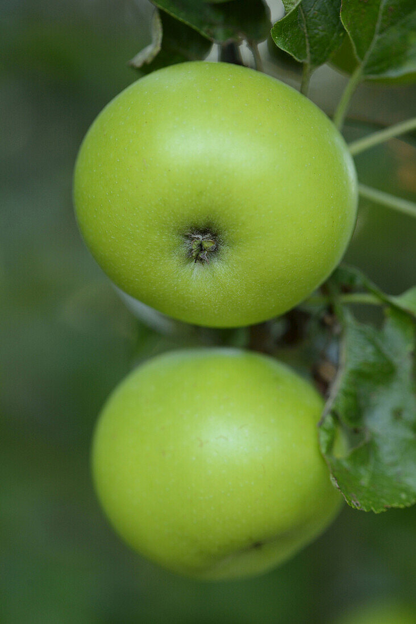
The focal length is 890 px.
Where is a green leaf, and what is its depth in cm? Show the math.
Pixel: (374, 416)
Edges: (372, 510), (389, 310)
Size in the image = √((389 − 372)² + (510 − 310)²) = 201 px
True size ≈ 5.8 cm
Depth = focal length × true size / size in the image = 890 × 5.8 / 201 = 25.7 cm
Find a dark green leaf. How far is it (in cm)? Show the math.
Pixel: (171, 45)
Edges: (130, 61), (200, 35)
Size in the image = √((200 − 130)² + (61 − 35)²) = 75 px
True size ≈ 2.1 cm
Depth = focal length × true size / size in the image = 890 × 2.1 / 75 = 24.9 cm
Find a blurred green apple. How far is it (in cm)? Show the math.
Pixel: (214, 193)
Edges: (79, 156), (352, 231)
Size in the image = √((352 − 79)² + (231 − 156)²) = 283 px
True size ≈ 6.9 cm
Depth = focal length × true size / size in the image = 890 × 6.9 / 283 = 21.7 cm
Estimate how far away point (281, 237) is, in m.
0.21
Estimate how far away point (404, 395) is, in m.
0.26
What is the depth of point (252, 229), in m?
0.21
